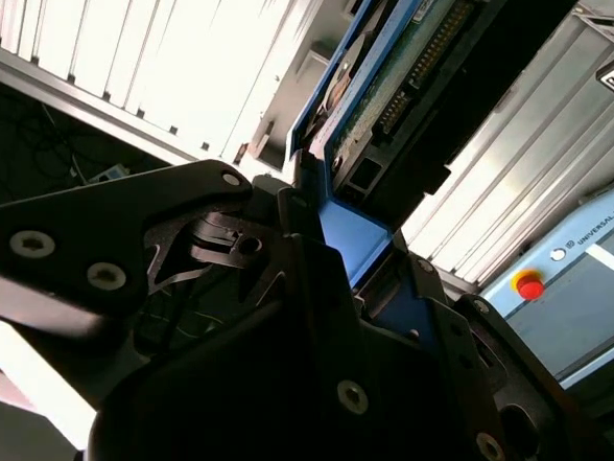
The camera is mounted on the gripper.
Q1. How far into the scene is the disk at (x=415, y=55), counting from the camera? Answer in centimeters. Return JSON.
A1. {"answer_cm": 11.5}

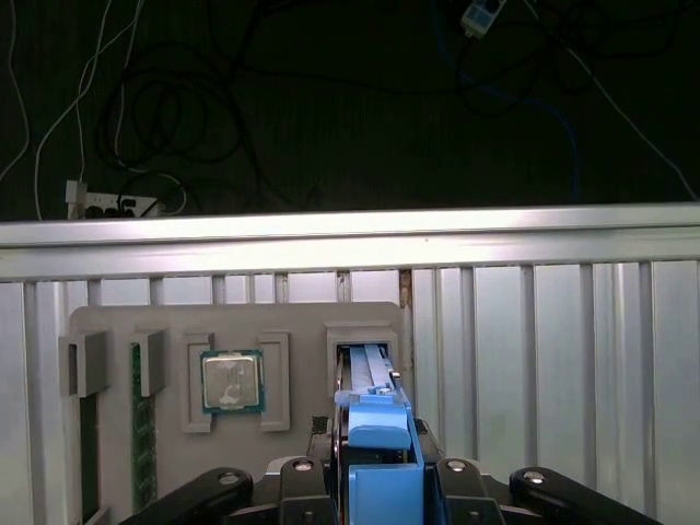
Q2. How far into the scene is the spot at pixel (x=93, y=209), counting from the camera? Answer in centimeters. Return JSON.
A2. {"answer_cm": 106.6}

